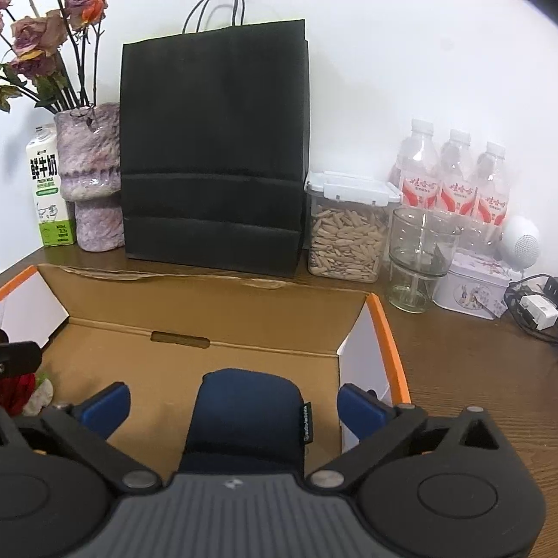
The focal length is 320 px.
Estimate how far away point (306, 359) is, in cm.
27.5
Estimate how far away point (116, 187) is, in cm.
43.1
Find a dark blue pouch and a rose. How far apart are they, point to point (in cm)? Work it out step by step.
Dark blue pouch: pixel (247, 419), depth ≈ 17.8 cm
Rose: pixel (20, 389), depth ≈ 19.0 cm
Offset across the image ≈ 16.5 cm
Depth offset = 19.0 - 17.8 = 1.2 cm
Total distance = √(offset across the image² + depth offset²) = √(16.5² + 1.2²) = 16.5 cm
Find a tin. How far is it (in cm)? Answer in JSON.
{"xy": [473, 288], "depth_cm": 31.7}
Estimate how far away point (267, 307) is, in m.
0.261
